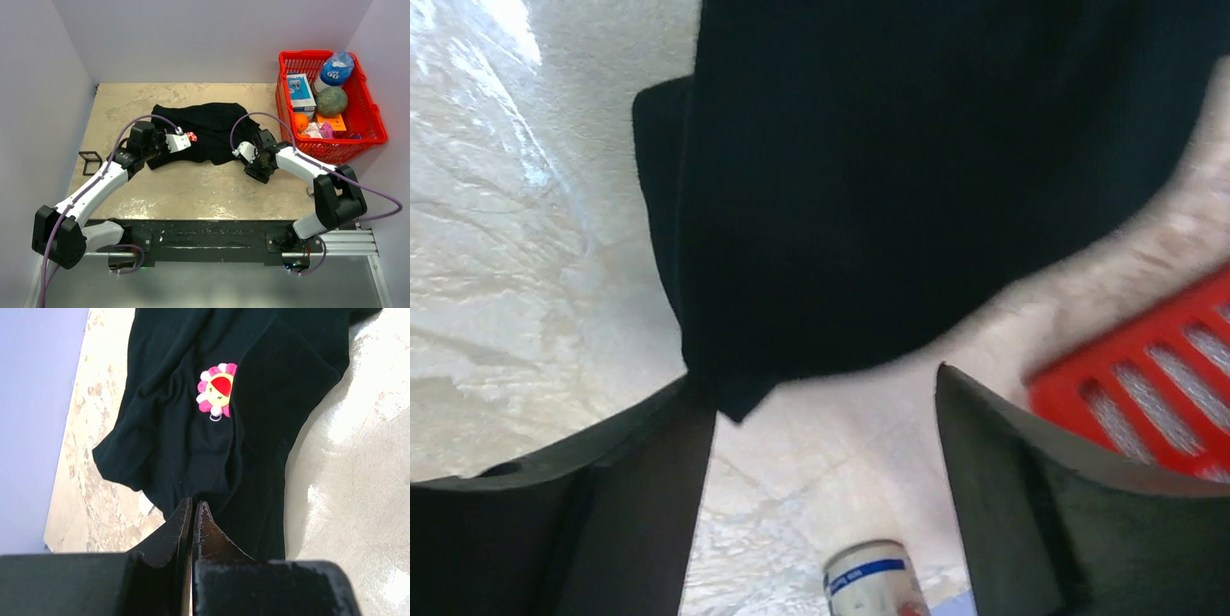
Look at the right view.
Fingertips: closer than 0.1 meters to the can near (871, 584)?
Answer:
no
